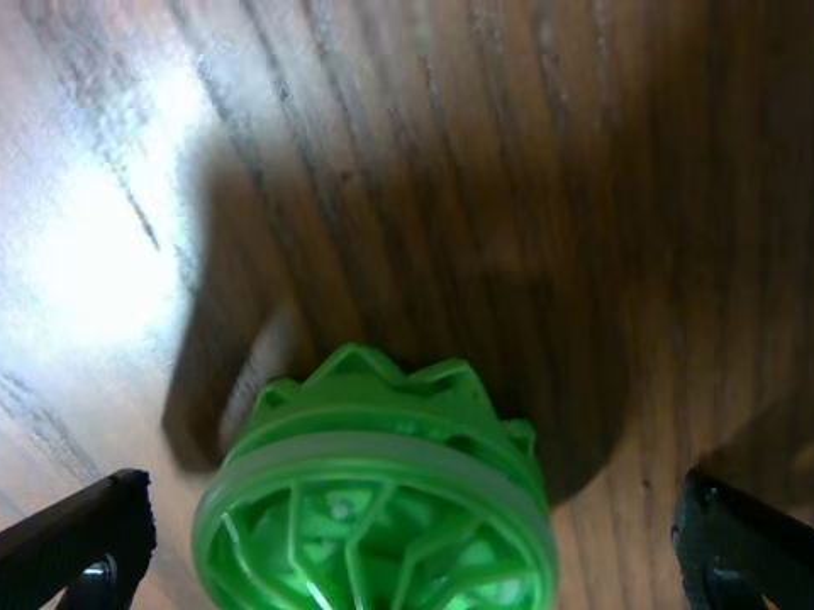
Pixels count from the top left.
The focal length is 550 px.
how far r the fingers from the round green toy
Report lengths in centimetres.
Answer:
2.8 cm
